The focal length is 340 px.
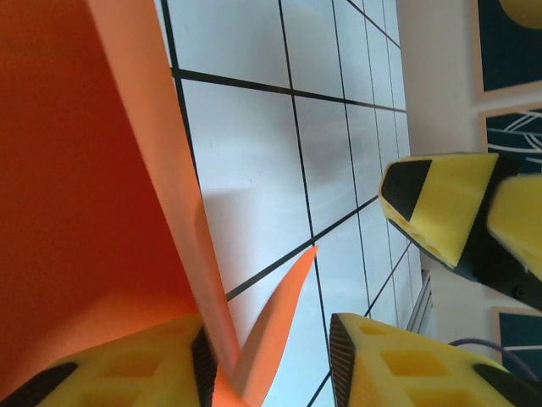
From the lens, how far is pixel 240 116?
0.561 ft

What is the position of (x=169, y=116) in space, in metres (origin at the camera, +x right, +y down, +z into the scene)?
(-0.038, -0.034, 0.129)

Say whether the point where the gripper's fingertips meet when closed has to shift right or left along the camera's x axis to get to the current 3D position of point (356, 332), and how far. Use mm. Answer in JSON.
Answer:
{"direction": "right", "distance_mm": 19}

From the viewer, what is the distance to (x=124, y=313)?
4.34 inches

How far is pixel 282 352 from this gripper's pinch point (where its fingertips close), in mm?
114

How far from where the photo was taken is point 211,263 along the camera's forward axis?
0.480ft

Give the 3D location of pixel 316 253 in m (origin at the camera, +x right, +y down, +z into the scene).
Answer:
(0.033, 0.034, 0.236)

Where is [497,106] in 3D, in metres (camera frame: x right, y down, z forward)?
(0.374, -0.162, 0.544)

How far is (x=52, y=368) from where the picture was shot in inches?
2.49

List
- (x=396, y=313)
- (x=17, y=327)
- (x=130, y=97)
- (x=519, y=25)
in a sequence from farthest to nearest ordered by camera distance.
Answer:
(x=519, y=25) > (x=396, y=313) > (x=130, y=97) > (x=17, y=327)

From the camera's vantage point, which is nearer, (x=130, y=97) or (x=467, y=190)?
(x=130, y=97)

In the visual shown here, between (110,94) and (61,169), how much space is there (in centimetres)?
2.9

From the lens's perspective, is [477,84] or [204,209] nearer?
[204,209]

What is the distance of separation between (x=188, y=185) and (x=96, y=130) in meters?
0.04

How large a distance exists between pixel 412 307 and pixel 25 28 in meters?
0.53

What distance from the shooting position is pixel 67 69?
0.10 m

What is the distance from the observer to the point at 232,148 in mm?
164

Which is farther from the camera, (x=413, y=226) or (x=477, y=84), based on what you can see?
(x=477, y=84)

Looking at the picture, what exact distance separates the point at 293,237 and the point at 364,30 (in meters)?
0.28

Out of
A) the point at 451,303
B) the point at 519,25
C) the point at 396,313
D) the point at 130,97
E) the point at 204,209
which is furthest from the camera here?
the point at 451,303

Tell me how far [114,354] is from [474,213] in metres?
0.16

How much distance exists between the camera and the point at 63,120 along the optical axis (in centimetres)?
9.6

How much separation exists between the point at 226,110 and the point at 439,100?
539 mm

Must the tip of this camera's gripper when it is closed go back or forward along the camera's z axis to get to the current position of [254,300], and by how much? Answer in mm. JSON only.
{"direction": "forward", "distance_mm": 79}

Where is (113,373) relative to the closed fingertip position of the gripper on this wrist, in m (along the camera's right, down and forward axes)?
(-0.032, -0.002, -0.030)

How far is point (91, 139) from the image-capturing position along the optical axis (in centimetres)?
10.2

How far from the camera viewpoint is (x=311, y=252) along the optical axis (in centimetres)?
23.1
